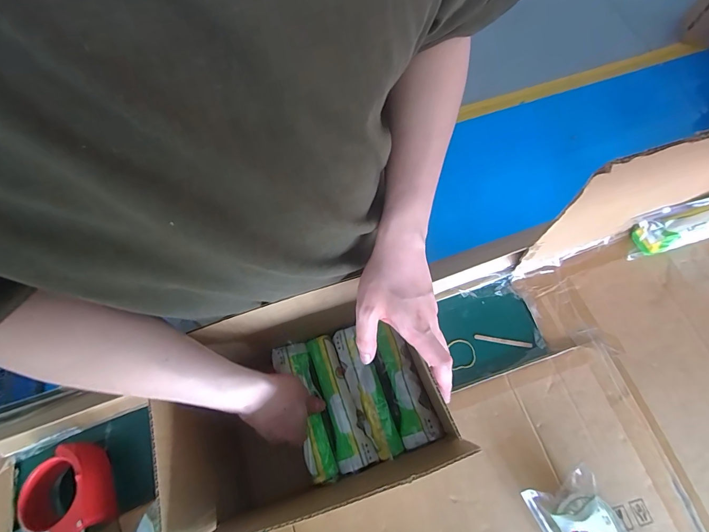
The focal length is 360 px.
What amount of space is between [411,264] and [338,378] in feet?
0.698

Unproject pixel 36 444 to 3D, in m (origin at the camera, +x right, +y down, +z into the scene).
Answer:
(-0.446, 0.251, 0.510)

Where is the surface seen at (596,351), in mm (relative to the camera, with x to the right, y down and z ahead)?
(339, 119, 499)

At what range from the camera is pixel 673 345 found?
19.72 inches

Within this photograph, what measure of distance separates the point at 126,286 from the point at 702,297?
28.46 inches

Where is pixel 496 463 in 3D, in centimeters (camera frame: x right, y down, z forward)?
(18.6, 25.8, 47.0)

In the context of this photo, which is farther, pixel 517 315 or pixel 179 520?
pixel 517 315

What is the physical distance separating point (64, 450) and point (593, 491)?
65.4cm

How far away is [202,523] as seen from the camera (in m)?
0.344

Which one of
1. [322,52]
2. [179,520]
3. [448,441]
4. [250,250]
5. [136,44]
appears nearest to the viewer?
[136,44]

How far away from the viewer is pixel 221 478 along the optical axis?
0.408m

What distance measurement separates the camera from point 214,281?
274mm

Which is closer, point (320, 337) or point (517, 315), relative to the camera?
point (320, 337)

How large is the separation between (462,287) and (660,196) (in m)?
0.286

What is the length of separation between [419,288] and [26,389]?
4.713 feet

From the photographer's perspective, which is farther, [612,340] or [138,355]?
[612,340]

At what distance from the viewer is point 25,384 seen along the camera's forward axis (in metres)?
1.173

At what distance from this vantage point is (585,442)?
470mm

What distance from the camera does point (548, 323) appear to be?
0.526 metres

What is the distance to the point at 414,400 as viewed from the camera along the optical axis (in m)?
0.450

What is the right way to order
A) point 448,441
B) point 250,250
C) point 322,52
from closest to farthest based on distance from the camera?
1. point 322,52
2. point 250,250
3. point 448,441

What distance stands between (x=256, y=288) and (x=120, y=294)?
0.331 ft

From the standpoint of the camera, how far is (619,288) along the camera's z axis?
0.533m
